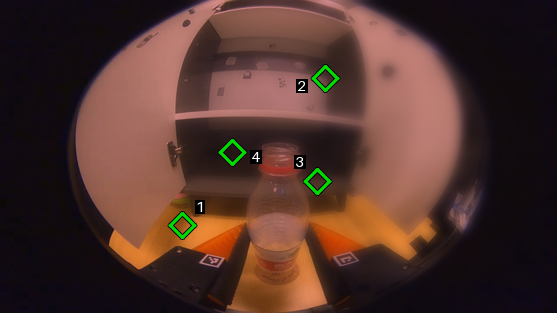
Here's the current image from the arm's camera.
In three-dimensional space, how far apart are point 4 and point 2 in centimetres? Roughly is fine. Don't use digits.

fifty-three centimetres

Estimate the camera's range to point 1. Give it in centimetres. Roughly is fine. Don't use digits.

twenty-eight centimetres

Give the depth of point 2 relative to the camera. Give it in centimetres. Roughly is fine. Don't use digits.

forty-eight centimetres

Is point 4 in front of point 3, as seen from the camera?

no

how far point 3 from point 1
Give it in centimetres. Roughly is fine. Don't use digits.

forty-one centimetres

